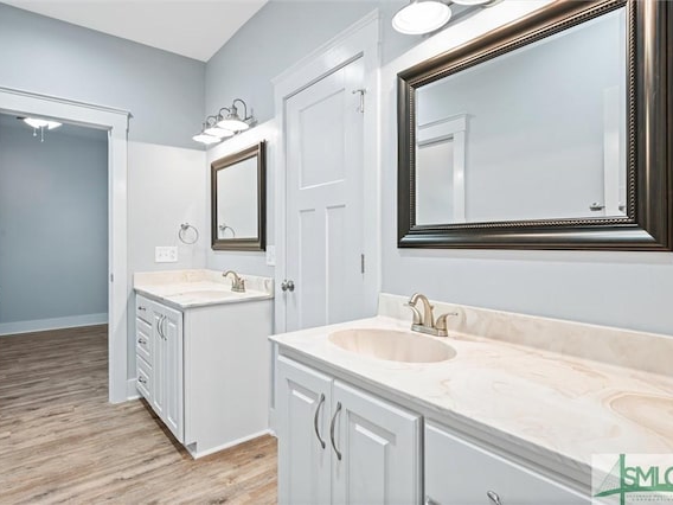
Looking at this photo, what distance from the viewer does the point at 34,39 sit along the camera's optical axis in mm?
2663

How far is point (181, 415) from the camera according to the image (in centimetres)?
216

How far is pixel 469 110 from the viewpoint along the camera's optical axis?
4.71 feet

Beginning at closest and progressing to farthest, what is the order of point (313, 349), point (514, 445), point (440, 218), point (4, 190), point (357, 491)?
point (514, 445)
point (357, 491)
point (313, 349)
point (440, 218)
point (4, 190)

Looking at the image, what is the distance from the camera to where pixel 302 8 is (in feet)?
7.35

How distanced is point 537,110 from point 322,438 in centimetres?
120

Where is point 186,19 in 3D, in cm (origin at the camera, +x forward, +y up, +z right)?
(275, 163, -105)

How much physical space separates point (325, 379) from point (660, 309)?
89 centimetres

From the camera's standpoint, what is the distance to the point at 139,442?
2323 millimetres

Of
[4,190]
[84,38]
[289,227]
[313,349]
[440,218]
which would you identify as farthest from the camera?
[4,190]

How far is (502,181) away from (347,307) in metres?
0.94

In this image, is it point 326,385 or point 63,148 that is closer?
point 326,385

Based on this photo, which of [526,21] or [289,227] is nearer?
[526,21]

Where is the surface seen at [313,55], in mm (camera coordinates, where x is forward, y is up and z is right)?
(2130, 1064, -125)

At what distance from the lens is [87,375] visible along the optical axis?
3.47 m

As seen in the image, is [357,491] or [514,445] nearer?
[514,445]

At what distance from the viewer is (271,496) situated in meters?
1.84

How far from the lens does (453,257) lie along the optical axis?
1478 mm

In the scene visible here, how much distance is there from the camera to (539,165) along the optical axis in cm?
124

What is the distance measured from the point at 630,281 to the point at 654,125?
394 mm

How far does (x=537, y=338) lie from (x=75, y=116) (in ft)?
10.5

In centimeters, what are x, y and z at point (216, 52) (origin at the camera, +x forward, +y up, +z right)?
(320, 162, -98)

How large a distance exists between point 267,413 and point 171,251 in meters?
1.56
